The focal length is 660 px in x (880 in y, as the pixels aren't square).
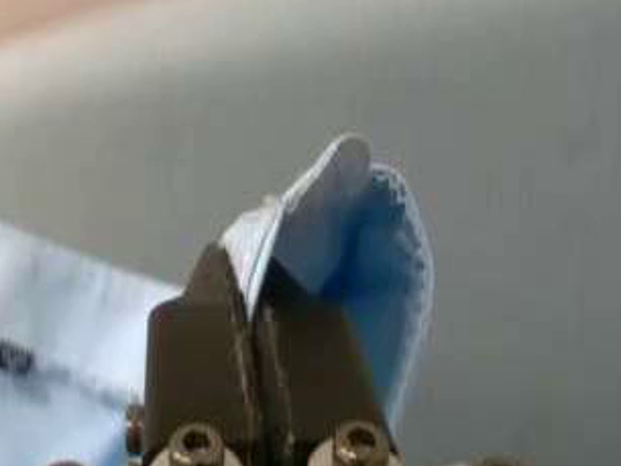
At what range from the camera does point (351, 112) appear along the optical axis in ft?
1.65

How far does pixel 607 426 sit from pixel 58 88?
48.0cm

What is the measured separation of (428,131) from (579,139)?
0.09 metres

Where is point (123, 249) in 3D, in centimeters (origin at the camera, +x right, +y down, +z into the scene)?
(-17.0, 1.0, 58.1)

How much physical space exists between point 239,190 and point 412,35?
15.6 centimetres

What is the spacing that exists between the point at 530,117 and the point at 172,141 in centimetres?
26.6

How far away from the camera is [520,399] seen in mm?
531

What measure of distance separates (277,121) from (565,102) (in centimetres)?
19.2

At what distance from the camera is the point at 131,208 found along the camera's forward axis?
56.8 centimetres

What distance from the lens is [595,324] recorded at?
1.643 ft

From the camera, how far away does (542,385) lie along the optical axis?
1.719ft

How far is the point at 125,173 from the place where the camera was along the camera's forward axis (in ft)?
1.84

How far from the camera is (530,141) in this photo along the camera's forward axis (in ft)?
1.56

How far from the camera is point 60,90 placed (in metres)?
0.56

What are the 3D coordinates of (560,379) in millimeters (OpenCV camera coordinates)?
(177, 81, 519)

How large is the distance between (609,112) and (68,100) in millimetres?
408

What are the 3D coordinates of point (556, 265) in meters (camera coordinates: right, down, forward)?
(0.165, 0.018, 0.495)

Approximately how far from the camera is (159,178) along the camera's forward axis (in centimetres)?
55.3
